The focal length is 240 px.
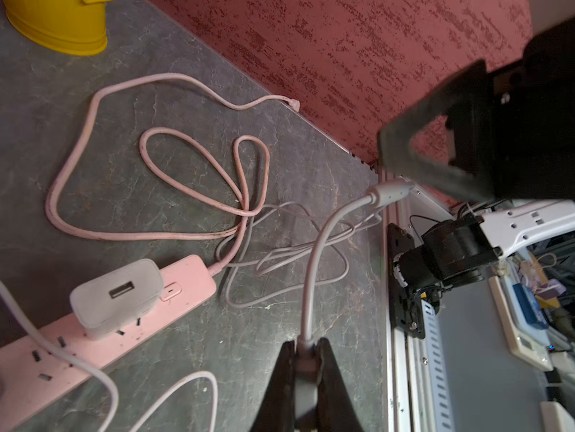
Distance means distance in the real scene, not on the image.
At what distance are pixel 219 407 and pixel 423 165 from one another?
0.840ft

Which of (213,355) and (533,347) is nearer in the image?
(213,355)

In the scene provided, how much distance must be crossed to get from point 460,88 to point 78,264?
12.17 inches

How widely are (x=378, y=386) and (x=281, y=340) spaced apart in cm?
15.2

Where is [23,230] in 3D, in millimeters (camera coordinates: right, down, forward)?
(-224, 12, 224)

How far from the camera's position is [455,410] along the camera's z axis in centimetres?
35.4

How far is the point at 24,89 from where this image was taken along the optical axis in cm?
27.9

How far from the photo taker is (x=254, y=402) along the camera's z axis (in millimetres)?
244

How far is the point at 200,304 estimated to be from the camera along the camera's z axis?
26.2cm

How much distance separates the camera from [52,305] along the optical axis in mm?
211

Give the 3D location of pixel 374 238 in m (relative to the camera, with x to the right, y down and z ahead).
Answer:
(0.169, 0.040, 0.457)

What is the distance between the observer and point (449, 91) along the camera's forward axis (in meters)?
0.105

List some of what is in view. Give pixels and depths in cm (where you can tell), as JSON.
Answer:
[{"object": "white charger", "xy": [115, 296], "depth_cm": 16.0}, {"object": "grey charging cable", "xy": [313, 261]}, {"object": "pink power strip", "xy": [182, 284], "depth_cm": 23.7}]

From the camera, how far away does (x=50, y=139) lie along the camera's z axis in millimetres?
268

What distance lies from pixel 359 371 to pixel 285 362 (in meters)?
0.288

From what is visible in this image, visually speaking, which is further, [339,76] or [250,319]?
[339,76]

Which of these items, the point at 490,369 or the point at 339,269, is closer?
the point at 339,269

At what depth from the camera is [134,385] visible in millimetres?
211
